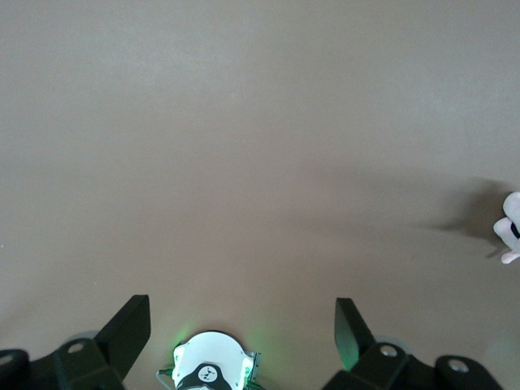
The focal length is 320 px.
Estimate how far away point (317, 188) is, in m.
0.604
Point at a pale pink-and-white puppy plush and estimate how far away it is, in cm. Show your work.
Position in the image: (508, 240)
Endpoints: (506, 197), (506, 263)
Apparent size = 263 - 197 = 66 px
Real size: about 12.9 cm
Distance = focal length * real size / apparent size = 320 * 12.9 / 66 = 62.5 cm
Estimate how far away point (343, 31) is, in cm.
52.8
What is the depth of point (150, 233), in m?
0.647
